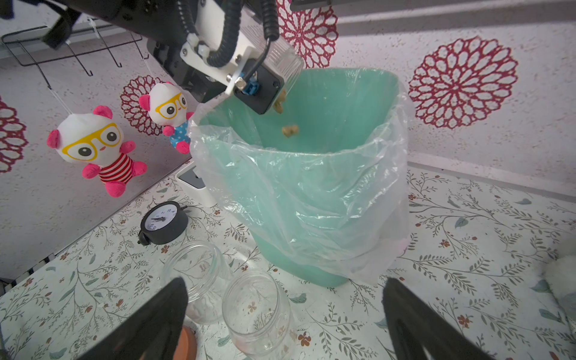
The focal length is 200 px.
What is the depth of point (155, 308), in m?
0.074
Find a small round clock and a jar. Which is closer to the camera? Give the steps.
Small round clock: pixel (165, 221), depth ~ 45.2 cm
Jar: pixel (267, 329), depth ~ 20.2 cm
Comparison: 20.2 < 45.2
Closer to the camera: jar
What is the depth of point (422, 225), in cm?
38.6
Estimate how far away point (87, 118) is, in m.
0.457
